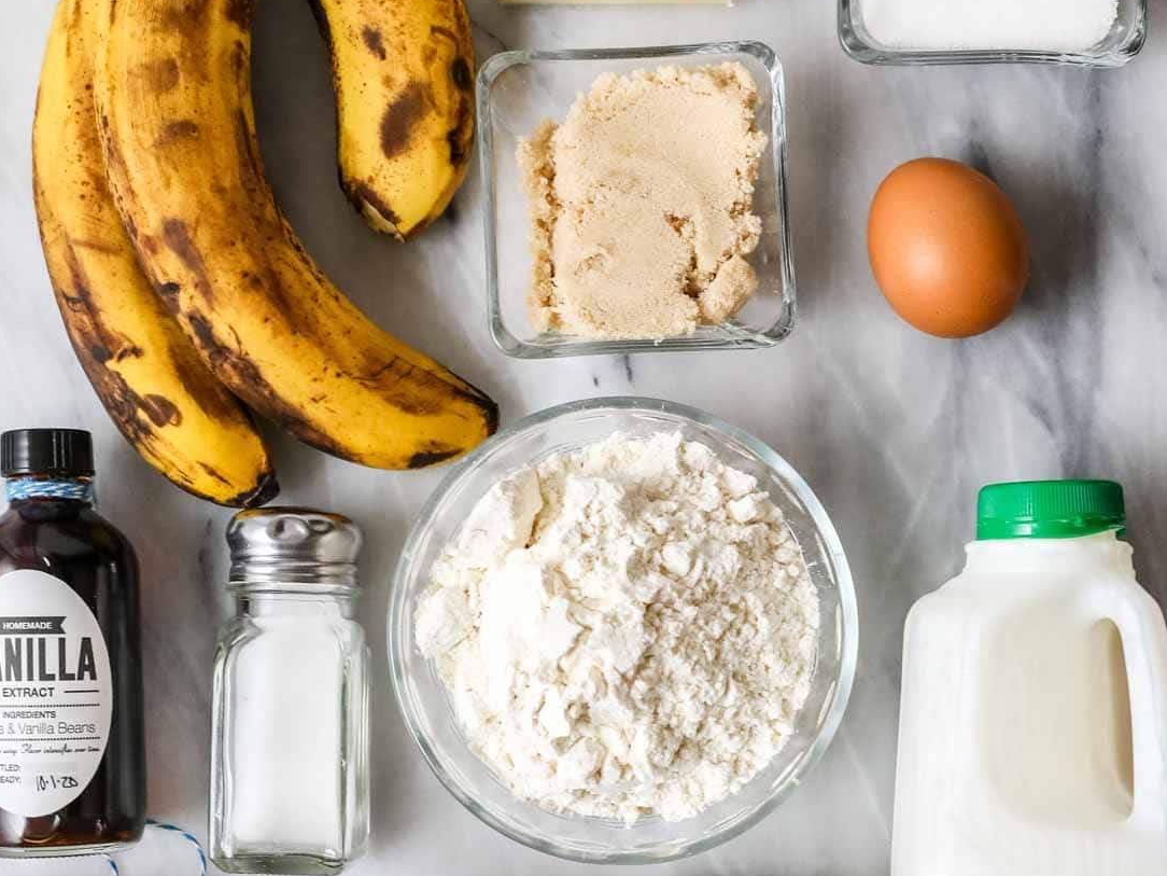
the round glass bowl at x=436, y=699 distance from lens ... 19.7 inches
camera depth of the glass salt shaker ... 19.8 inches
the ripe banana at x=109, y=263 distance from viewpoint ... 19.1 inches
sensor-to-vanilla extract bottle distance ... 18.9 inches
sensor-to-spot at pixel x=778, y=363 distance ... 20.5 inches
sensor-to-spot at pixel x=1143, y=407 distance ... 20.5 inches
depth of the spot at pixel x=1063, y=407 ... 20.5 inches
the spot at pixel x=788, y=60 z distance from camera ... 20.4 inches
